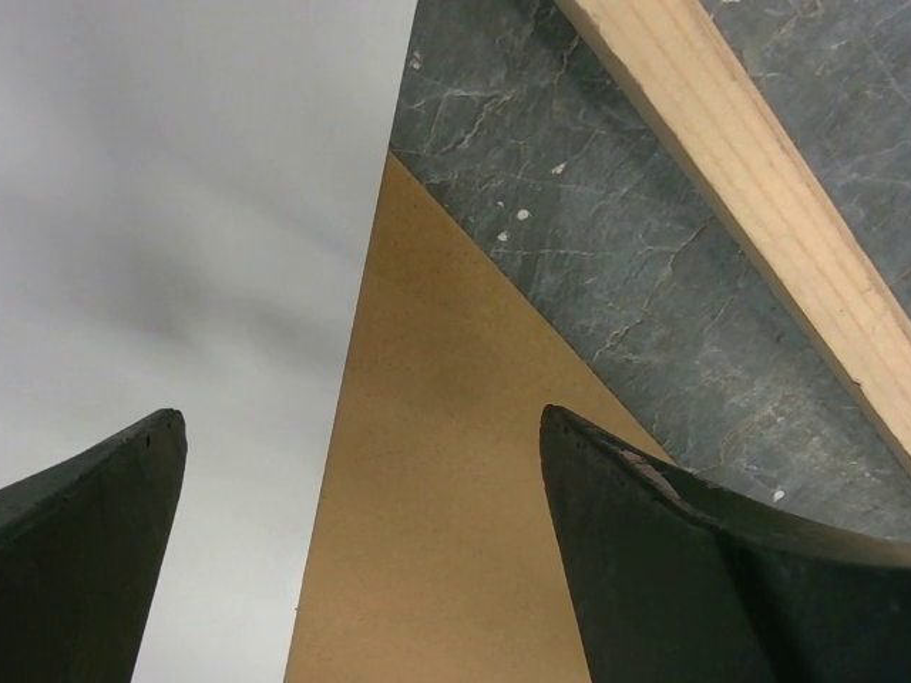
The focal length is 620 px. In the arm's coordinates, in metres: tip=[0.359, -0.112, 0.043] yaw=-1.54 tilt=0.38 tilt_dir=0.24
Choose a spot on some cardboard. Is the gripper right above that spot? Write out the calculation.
Cardboard: pixel (434, 604)
Spot straight below the gripper: (367, 357)
Error right in the picture ≈ 0.024 m
Error up in the picture ≈ -0.108 m
Picture right, in the arm's axes = (cos(yaw), sin(yaw)) = (cos(-1.54), sin(-1.54)) = (0.031, -1.000)
Picture up, in the arm's axes = (-sin(yaw), cos(yaw)) = (1.000, 0.031)
Move = error right × picture right + error up × picture up = 0.024 × (0.031, -1.000) + (-0.108) × (1.000, 0.031) = (-0.107, -0.027) m
New position = tip + move = (0.359, -0.112) + (-0.107, -0.027) = (0.252, -0.139) m
Length of the move = √((-0.107)² + (-0.027)²) = 0.110 m
Lined up (within 0.02 m)? 0.110 ≥ 0.02, so no
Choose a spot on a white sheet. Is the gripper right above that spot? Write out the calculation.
White sheet: pixel (66, 178)
Spot straight below the gripper: (367, 357)
Error right in the picture ≈ -0.075 m
Error up in the picture ≈ 0.051 m
Picture right, in the arm's axes = (cos(yaw), sin(yaw)) = (cos(-1.54), sin(-1.54)) = (0.031, -1.000)
Picture up, in the arm's axes = (-sin(yaw), cos(yaw)) = (1.000, 0.031)
Move = error right × picture right + error up × picture up = -0.075 × (0.031, -1.000) + 0.051 × (1.000, 0.031) = (0.049, 0.077) m
New position = tip + move = (0.359, -0.112) + (0.049, 0.077) = (0.408, -0.035) m
Length of the move = √(0.049² + 0.077²) = 0.091 m
Lined up (within 0.02 m)? 0.091 ≥ 0.02, so no
